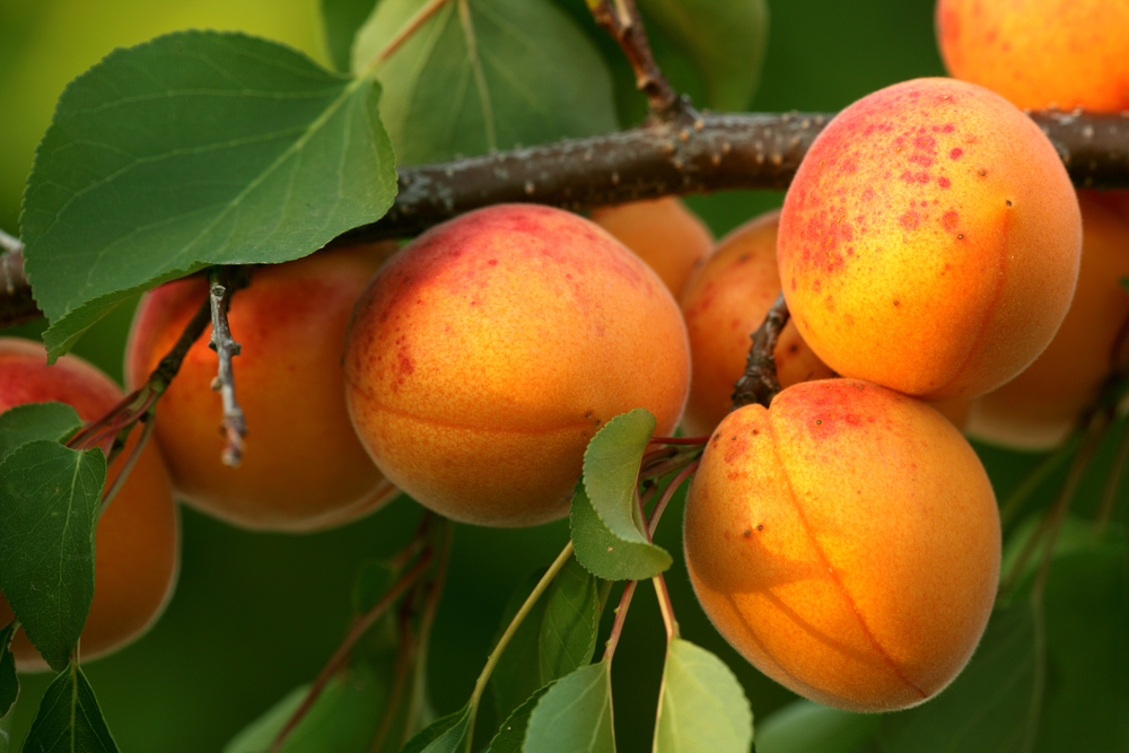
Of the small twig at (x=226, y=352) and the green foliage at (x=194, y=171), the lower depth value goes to the small twig.
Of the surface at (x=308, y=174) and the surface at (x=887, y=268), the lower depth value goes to the surface at (x=887, y=268).
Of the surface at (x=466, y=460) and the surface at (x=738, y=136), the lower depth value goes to the surface at (x=466, y=460).
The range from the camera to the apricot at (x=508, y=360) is 8.1 inches.
